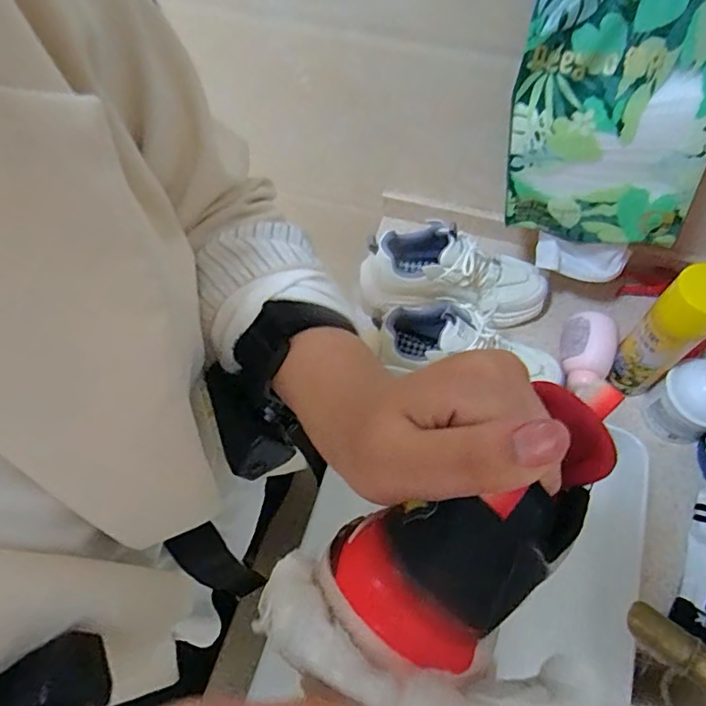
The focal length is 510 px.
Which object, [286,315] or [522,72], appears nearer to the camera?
[286,315]

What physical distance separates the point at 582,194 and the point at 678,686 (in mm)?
483

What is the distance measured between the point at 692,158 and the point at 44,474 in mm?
569

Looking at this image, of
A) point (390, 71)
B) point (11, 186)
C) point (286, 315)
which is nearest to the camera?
point (11, 186)

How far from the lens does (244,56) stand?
2.172 ft

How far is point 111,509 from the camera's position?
0.779ft

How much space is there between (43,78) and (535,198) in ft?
1.71

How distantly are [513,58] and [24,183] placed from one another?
544 millimetres

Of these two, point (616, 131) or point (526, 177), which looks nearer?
point (616, 131)

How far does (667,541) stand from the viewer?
579 millimetres

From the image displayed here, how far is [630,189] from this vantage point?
1.700ft

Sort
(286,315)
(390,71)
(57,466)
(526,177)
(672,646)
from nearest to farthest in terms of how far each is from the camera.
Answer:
(57,466), (286,315), (672,646), (526,177), (390,71)

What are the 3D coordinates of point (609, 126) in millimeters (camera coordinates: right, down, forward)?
(256, -225, 481)

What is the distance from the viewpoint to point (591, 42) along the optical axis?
45.4 cm

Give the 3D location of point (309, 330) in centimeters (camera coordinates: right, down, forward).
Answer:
(-2.0, -1.2, 26.0)

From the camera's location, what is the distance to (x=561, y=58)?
0.47 m

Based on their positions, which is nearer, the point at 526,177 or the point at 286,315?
the point at 286,315

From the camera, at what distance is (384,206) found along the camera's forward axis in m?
0.82

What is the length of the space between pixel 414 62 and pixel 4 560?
609 millimetres

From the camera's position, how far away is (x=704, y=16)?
16.00 inches

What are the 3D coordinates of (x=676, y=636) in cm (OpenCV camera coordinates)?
(24.1, 21.0, 35.5)

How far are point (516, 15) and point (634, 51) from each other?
0.13 m

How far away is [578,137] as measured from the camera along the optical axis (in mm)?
497
